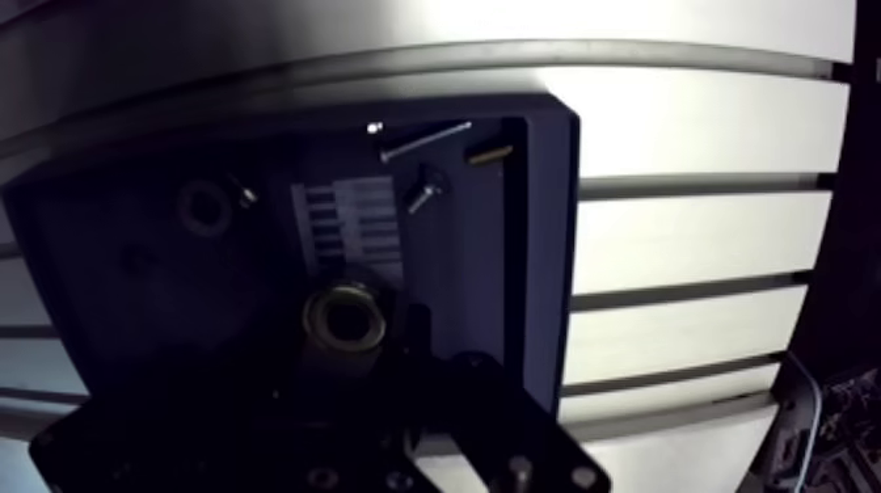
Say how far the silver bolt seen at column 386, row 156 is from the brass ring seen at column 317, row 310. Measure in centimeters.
6.2
